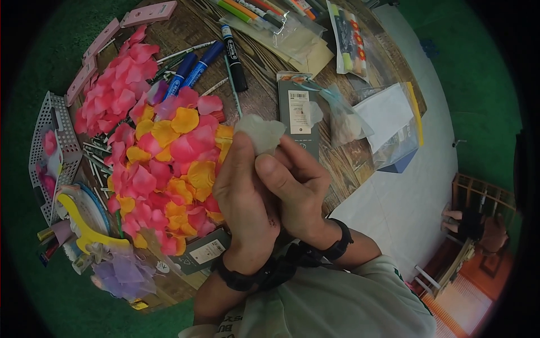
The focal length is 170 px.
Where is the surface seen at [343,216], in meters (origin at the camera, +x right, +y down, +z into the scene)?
(0.605, 0.323, 1.192)

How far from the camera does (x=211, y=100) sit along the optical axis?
0.836ft

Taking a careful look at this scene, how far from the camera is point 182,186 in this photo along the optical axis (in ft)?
0.764

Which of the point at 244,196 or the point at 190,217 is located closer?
the point at 244,196

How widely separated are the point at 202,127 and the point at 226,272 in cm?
21.0

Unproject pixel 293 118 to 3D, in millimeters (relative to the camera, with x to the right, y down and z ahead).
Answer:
(48, -89, 269)

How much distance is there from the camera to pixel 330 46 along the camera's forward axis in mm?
257

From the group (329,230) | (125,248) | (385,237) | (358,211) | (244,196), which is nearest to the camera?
(244,196)

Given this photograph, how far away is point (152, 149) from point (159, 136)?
0.022 metres

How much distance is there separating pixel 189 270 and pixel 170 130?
287 millimetres

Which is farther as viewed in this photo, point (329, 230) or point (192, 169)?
point (192, 169)

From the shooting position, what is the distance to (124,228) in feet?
0.908

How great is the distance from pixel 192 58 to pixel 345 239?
37.5 centimetres

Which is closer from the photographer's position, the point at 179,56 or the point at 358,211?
the point at 179,56

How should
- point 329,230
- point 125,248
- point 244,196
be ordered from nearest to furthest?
point 244,196, point 329,230, point 125,248

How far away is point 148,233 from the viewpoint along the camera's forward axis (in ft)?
0.988

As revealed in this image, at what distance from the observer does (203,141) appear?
250 millimetres

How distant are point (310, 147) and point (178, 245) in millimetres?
310

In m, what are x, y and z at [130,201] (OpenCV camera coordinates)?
(-0.250, 0.052, 0.251)

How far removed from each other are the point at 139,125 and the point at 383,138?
0.458m

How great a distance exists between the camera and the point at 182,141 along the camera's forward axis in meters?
0.238

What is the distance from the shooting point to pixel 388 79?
287mm

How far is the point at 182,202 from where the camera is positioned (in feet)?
0.854
